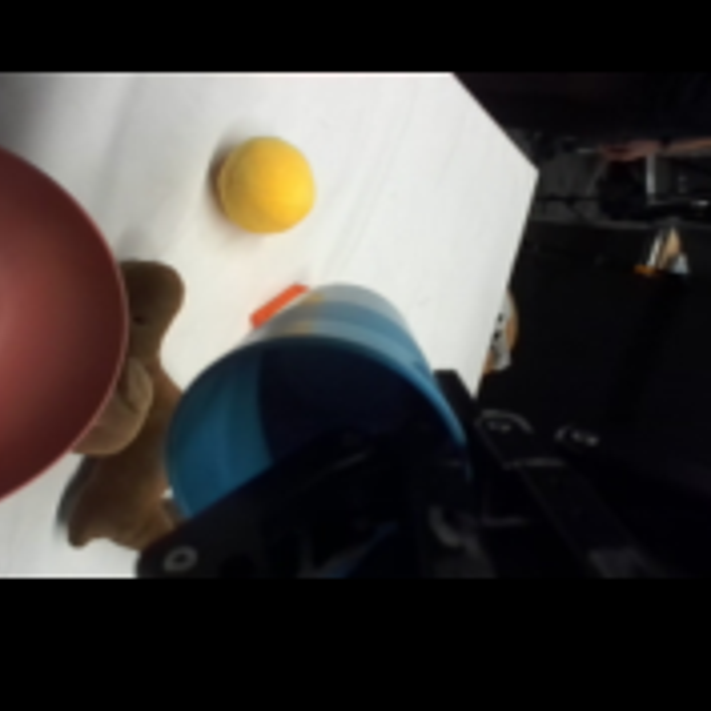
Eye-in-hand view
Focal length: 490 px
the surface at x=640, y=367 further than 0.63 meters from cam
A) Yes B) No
A
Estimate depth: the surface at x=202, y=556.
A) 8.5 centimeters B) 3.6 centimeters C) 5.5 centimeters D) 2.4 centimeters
A
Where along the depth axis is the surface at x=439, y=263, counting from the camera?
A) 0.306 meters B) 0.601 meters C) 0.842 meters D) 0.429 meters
B
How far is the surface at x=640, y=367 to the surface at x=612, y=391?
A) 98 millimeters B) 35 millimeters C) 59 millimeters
A
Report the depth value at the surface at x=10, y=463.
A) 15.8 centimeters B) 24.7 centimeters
B
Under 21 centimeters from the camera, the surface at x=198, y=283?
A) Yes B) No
B
